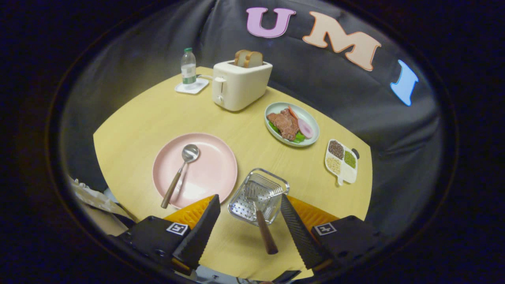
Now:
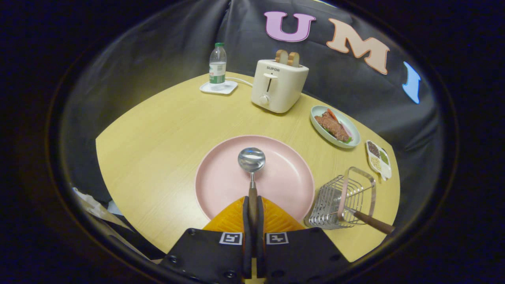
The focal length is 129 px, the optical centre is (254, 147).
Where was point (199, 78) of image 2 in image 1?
[175, 78]
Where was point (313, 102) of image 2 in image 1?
[279, 98]
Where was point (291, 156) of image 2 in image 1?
[226, 152]
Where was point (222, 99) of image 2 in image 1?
[190, 99]
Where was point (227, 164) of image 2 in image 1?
[177, 157]
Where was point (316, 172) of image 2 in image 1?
[250, 168]
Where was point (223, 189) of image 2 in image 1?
[171, 175]
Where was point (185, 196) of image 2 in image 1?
[150, 179]
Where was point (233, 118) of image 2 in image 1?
[193, 117]
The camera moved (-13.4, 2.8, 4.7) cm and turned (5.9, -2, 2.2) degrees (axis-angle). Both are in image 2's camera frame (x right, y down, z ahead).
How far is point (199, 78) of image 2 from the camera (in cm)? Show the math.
Same point in image 1: (175, 78)
Lens distortion: too large to triangulate
Depth by eye ~ 55.0 cm
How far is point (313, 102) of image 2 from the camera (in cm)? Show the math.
Same point in image 1: (279, 98)
Lens distortion: too large to triangulate
Depth by eye ~ 50.0 cm
